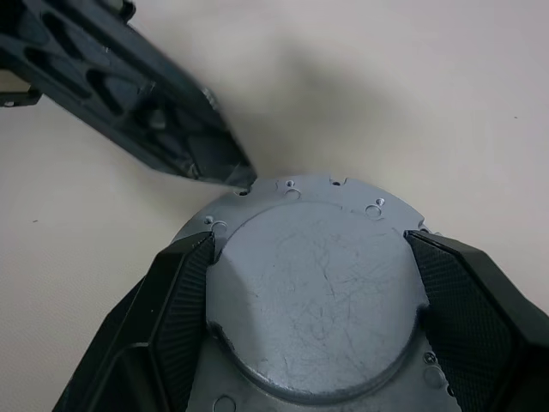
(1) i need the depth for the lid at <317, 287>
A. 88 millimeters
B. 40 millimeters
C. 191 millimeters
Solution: A
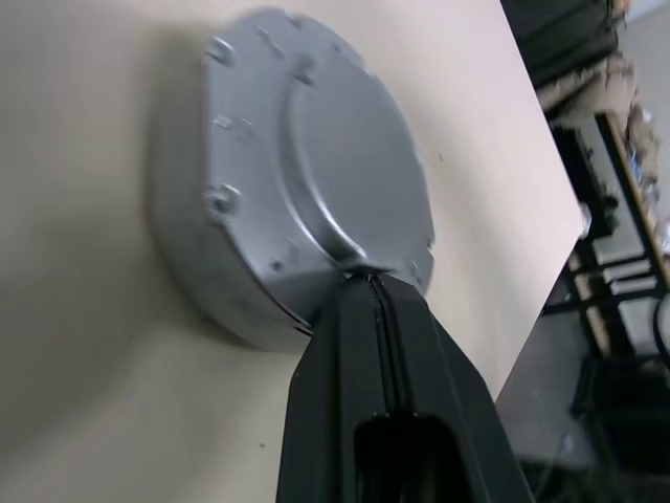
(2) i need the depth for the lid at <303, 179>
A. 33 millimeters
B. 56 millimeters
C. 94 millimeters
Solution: C
